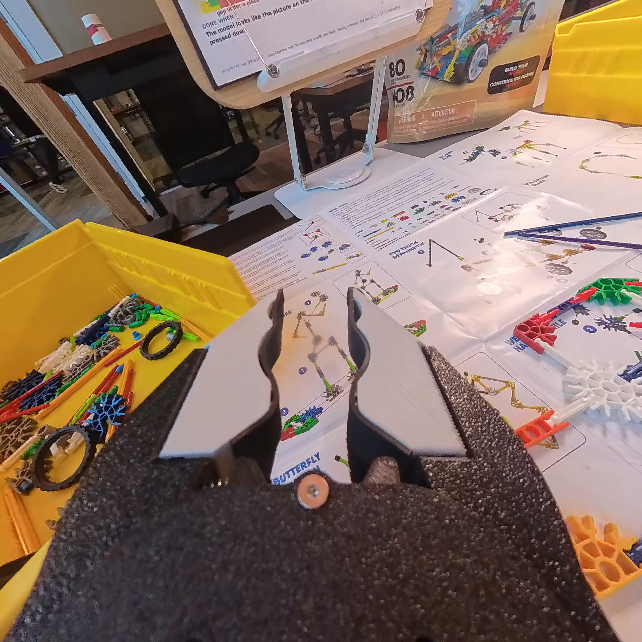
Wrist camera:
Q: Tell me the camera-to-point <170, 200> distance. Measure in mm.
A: It's roughly 2993mm from the lens.
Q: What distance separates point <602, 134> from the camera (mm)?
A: Close to 341mm.
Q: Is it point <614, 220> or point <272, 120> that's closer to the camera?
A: Point <614, 220>.
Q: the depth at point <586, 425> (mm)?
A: 149mm or so.
